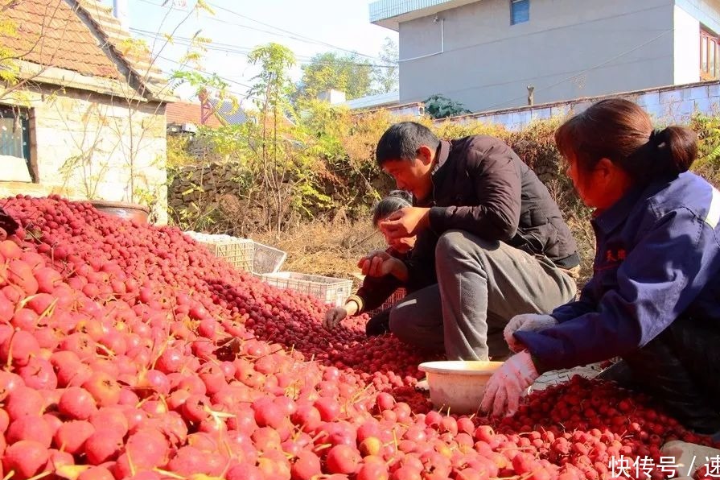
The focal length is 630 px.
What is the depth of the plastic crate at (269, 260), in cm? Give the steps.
Edge pixels: (253, 256), (287, 256)
Physical span ≈ 30.2 cm
Span in the image = 287 - 253 = 34 px
Depth = focal length · physical span / span in the image = 630 · 30.2 / 34 = 559.6 cm
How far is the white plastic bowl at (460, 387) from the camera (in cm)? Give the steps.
Edge pixels: (418, 365), (501, 365)
Physical span ≈ 30.4 cm
Span in the image = 501 - 418 = 83 px
Depth = focal length · physical span / span in the image = 630 · 30.4 / 83 = 230.7 cm
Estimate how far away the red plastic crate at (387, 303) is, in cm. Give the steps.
Edge pixels: (372, 315), (404, 288)
Physical span ≈ 30.8 cm
Span in the image = √((404 - 372)² + (315 - 288)²) = 42 px
Depth = focal length · physical span / span in the image = 630 · 30.8 / 42 = 462.0 cm
